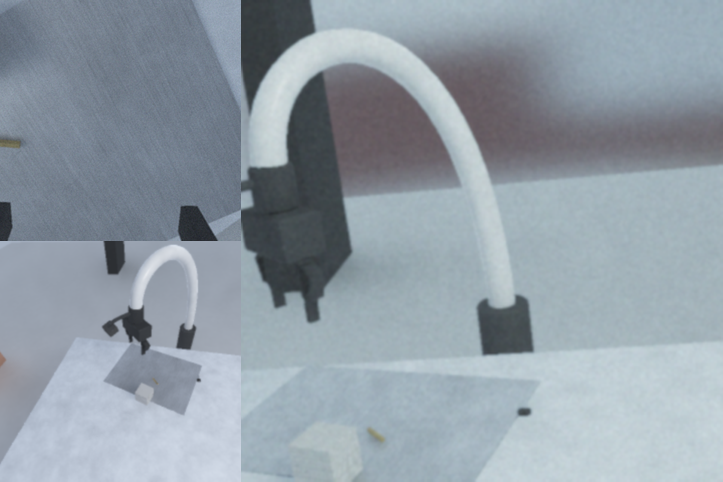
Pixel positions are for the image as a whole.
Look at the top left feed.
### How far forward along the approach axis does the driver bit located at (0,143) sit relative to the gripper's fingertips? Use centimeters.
Roughly 15.4 centimeters.

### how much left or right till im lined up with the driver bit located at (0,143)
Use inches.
Close to 3.8 inches to the left.

